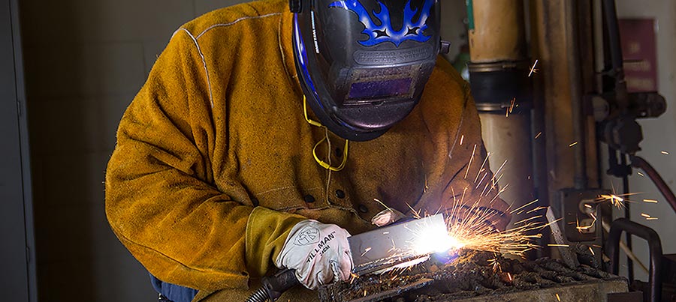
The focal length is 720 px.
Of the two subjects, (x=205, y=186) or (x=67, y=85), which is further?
(x=67, y=85)

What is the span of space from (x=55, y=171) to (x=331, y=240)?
6.67ft

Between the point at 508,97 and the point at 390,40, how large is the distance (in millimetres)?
1415

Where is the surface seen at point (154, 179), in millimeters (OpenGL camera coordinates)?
(-464, -72, -1828)

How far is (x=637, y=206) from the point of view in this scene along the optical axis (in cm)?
378

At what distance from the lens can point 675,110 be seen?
3701 mm

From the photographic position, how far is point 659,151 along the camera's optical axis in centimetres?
372

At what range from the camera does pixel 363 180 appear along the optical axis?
2096 millimetres

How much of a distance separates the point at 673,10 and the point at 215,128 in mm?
2755

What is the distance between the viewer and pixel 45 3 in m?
3.27

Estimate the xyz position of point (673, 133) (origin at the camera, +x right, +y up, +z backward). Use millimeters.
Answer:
(1710, 92, -3691)

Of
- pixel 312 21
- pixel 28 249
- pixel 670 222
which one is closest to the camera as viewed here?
pixel 312 21

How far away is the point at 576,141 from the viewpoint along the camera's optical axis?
120 inches

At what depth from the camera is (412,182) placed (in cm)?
219

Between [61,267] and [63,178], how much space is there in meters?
0.41

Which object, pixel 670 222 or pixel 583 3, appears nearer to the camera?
pixel 583 3

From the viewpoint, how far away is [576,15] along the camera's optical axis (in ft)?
9.94

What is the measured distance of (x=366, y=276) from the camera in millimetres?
1682

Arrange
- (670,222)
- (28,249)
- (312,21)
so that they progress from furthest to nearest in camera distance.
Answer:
(670,222), (28,249), (312,21)

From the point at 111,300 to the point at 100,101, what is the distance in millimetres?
941

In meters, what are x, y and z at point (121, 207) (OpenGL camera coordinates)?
(-0.55, -0.14, -1.83)

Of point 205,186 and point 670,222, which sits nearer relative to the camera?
point 205,186

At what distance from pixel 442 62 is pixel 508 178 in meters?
0.98
